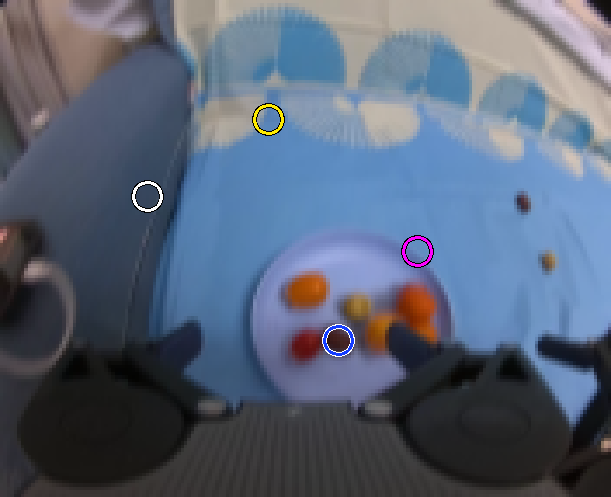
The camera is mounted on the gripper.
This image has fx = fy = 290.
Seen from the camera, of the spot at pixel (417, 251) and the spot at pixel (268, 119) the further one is the spot at pixel (268, 119).
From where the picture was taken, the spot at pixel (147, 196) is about 29 cm away.
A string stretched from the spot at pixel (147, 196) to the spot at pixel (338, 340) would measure 26 cm.
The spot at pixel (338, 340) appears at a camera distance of 24 cm.
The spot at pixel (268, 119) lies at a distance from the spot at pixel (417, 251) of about 34 cm.
